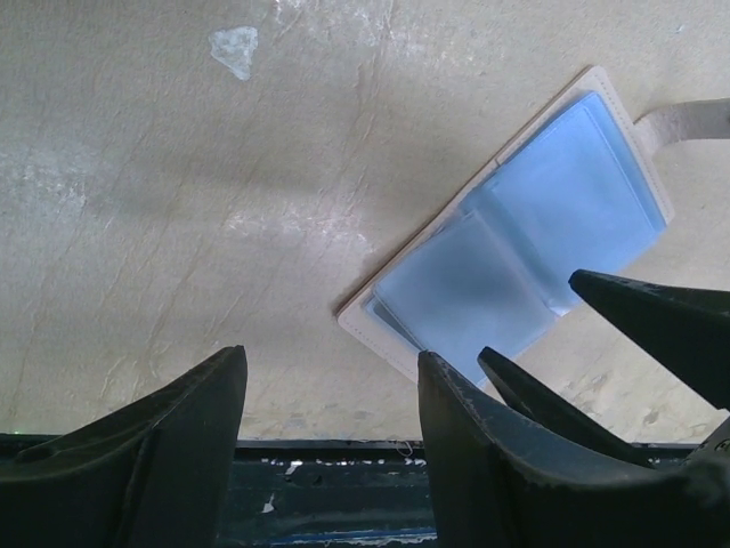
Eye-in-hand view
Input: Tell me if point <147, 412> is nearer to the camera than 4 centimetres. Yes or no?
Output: No.
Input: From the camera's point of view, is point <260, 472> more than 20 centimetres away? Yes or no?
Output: Yes.
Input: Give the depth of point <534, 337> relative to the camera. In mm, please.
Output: 267 millimetres.
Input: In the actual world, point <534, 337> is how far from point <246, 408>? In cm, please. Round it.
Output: approx 16 centimetres
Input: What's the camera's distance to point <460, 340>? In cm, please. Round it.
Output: It's about 25 centimetres away.
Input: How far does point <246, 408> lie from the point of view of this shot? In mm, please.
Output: Depth: 242 millimetres.
